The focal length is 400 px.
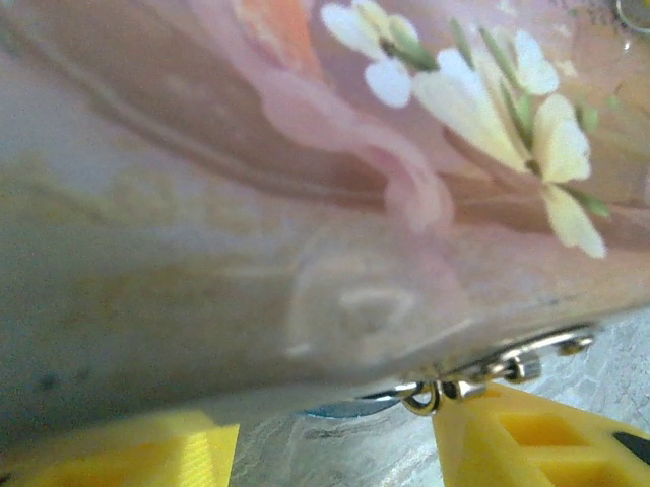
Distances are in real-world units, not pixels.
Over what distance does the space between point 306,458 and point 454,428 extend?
4.5 centimetres

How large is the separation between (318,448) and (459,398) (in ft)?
0.157

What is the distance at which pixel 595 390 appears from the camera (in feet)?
0.533

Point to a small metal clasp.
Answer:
(498,367)

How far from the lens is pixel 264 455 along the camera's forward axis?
9.9cm

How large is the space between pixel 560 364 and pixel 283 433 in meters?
0.118

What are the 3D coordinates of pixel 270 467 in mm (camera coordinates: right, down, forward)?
(-15, 56, 99)

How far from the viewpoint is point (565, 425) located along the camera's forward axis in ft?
0.218

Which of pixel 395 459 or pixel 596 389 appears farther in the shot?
pixel 596 389

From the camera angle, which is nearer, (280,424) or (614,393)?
(280,424)

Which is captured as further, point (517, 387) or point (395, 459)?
point (517, 387)

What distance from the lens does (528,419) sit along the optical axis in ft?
0.228

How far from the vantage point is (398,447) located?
11.6 centimetres

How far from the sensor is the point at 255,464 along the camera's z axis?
9.8 centimetres

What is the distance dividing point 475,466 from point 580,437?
0.017 m

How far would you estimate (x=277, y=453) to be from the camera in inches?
3.97

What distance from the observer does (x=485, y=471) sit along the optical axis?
0.063 metres

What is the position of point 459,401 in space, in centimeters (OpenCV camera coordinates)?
(2.5, 3.0, 7.6)
